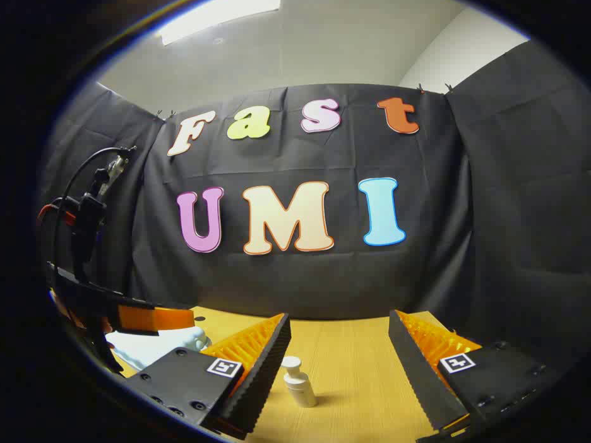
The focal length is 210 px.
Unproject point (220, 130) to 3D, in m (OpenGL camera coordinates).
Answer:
(-0.474, 0.600, -1.036)

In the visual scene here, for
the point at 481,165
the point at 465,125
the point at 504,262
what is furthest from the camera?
the point at 465,125

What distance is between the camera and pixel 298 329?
0.697 metres

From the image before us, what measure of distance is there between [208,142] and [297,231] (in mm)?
802

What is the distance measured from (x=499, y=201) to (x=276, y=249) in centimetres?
96.7

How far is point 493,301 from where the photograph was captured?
46.4 cm

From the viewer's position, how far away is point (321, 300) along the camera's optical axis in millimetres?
762

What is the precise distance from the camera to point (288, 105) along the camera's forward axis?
991 millimetres

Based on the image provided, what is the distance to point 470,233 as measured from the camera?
0.654 meters

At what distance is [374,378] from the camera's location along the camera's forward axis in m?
0.329

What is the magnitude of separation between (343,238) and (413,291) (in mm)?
398

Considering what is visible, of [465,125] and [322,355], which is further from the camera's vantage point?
[465,125]

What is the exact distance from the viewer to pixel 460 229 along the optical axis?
664 mm

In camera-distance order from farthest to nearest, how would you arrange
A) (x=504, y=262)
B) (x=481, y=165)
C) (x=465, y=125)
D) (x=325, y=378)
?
(x=465, y=125) > (x=481, y=165) > (x=504, y=262) > (x=325, y=378)

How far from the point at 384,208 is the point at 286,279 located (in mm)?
513

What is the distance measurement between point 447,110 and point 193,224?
5.225 feet

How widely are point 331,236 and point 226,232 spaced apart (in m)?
0.464

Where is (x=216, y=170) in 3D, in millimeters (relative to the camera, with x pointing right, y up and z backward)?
(-415, 290, -962)

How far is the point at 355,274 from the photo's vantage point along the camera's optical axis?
2.410ft

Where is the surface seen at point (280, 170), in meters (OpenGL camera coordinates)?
(-0.074, 0.258, -0.891)

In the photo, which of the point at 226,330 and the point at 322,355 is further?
the point at 226,330

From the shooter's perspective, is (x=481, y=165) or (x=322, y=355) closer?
(x=322, y=355)

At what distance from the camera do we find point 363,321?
0.693 meters
